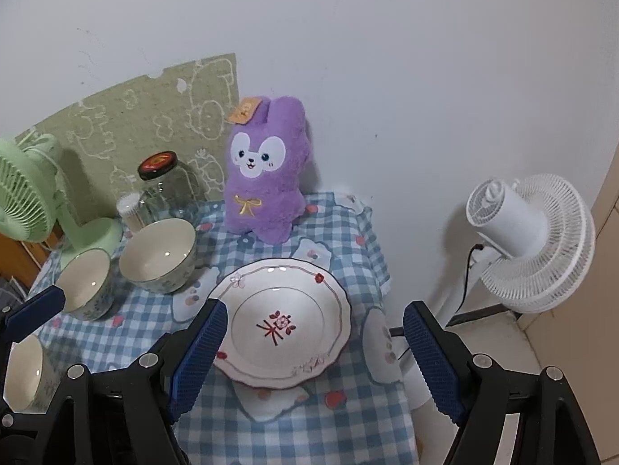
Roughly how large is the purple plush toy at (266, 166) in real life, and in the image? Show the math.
Real size ≈ 21.6 cm
Endpoints: (260, 239), (273, 99)
Size in pixels = √((273 - 260)² + (239 - 99)²) = 141 px
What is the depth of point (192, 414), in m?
0.239
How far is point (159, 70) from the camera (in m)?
0.345
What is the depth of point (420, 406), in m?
0.806
